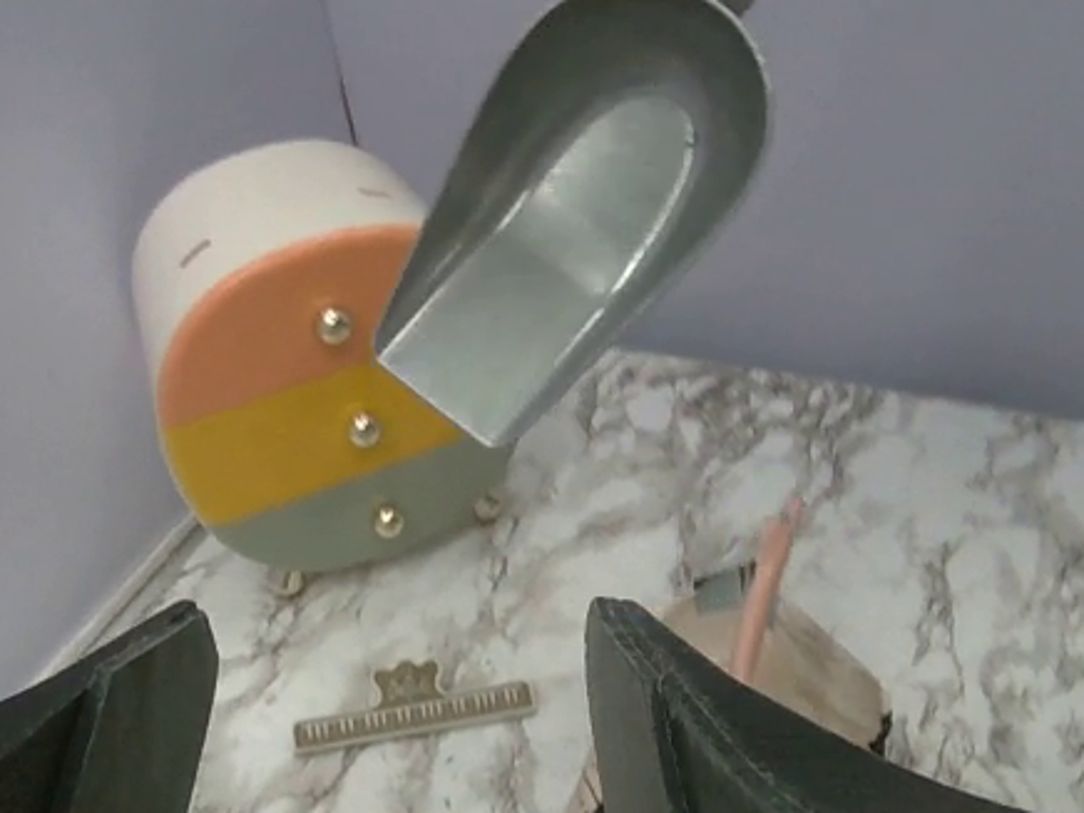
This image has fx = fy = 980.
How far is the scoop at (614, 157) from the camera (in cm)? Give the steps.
Real span: about 7.6 cm
Edges: (502, 70), (712, 233)
Span in the image = sqrt((712 - 502)^2 + (233 - 70)^2) = 266 px
Depth = focal length * real span / span in the image = 980 * 7.6 / 266 = 28.0 cm
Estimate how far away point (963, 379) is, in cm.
76.0
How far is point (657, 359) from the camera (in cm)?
82.4
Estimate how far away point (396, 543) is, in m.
0.673
